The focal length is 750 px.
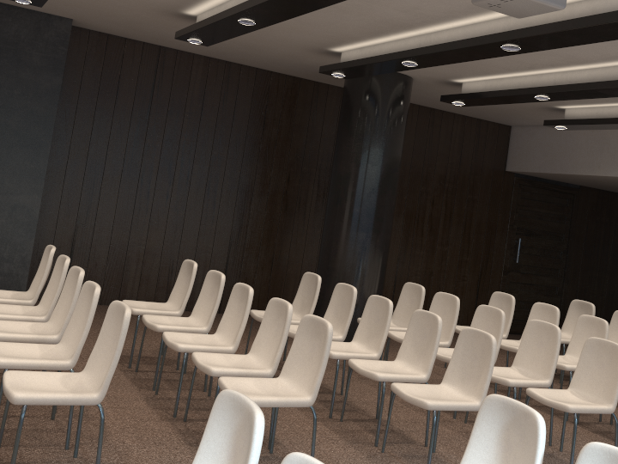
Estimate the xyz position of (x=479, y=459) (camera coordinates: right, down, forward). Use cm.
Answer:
(72, 95, 334)

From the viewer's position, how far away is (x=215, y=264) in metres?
9.53

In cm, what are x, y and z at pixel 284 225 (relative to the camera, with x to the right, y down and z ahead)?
(-32, -9, 991)

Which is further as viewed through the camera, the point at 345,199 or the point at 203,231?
the point at 203,231

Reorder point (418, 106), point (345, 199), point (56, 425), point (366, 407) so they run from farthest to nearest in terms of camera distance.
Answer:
1. point (418, 106)
2. point (345, 199)
3. point (366, 407)
4. point (56, 425)

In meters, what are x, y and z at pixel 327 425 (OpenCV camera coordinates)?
(0.13, 1.38, 5.64)

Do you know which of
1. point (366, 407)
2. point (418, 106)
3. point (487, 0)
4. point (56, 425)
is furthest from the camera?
point (418, 106)

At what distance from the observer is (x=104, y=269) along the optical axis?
890 centimetres

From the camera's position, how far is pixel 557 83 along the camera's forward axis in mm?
7168

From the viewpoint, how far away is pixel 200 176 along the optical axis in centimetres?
931

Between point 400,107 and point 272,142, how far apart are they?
196 cm

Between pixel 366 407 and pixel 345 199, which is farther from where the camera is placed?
pixel 345 199

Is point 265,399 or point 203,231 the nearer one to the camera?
point 265,399

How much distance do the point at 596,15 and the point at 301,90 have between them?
5.57 m

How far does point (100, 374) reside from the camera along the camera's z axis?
13.3 feet

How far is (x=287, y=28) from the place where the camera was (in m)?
6.96

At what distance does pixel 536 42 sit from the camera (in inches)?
206

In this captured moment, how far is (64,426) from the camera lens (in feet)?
15.5

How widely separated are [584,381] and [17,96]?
20.0ft

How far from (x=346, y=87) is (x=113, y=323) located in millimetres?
5185

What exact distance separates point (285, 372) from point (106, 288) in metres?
4.74

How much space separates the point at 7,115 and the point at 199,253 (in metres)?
2.85

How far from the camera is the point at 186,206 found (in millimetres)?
9271
